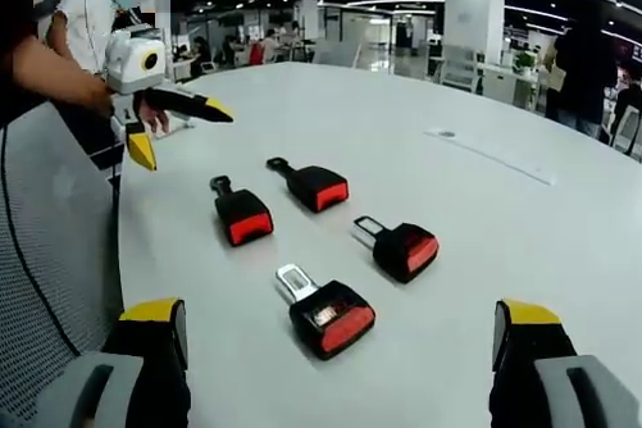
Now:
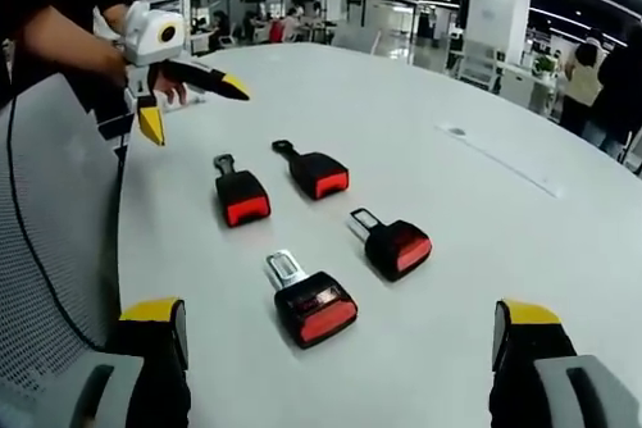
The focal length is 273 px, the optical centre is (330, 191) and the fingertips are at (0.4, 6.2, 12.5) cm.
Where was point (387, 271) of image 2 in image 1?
[398, 273]
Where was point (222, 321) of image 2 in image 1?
[236, 339]
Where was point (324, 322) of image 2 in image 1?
[343, 330]
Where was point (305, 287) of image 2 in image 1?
[320, 298]
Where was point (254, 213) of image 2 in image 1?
[257, 230]
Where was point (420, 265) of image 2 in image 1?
[430, 265]
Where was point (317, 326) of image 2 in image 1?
[336, 335]
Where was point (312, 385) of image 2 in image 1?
[330, 394]
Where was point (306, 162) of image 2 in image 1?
[303, 176]
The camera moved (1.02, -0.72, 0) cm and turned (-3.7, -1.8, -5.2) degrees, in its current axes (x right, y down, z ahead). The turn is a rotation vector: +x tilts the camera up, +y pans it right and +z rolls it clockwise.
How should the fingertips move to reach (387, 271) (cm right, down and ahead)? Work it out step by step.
In image 1: (398, 273)
Lens distortion: small
Without the rotation = (398, 273) rotated by (3.7, 1.8, 5.2) degrees = (399, 261)
Parallax in x = 399 - 387 = 12 px
Pixels from centre = 399 - 330 = 69 px
Depth = (focal length * move right - pixels from centre * move ahead) / parallax = (273 * 1.02 - 69 * 0) / 12 = (278.46 - 0) / 12 = 278.46 / 12 = 23.2 cm
Right of the camera ~ 5.1 cm
Down from the camera ~ 7.1 cm
Offset = (right, down, depth) - fingertips = (5.1, 7.1, 23.2) - (0.4, 6.2, 12.5) = (4.7, 0.9, 10.7) cm
Between the fingers? no
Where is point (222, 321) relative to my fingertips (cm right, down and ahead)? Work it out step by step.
In image 1: (236, 339)
Lens distortion: significant, but it mostly cancels in the depth
Without the rotation = (236, 339) rotated by (3.7, 1.8, 5.2) degrees = (237, 307)
Parallax in x = 237 - 222 = 15 px
Pixels from centre = 237 - 330 = -93 px
Depth = (focal length * move right - pixels from centre * move ahead) / parallax = (273 * 1.02 - (-93) * 0) / 15 = (278.46 - 0) / 15 = 278.46 / 15 = 18.6 cm
Right of the camera ~ -8.5 cm
Down from the camera ~ 10.3 cm
Offset = (right, down, depth) - fingertips = (-8.5, 10.3, 18.6) - (0.4, 6.2, 12.5) = (-8.9, 4.1, 6.1) cm
Between the fingers? no
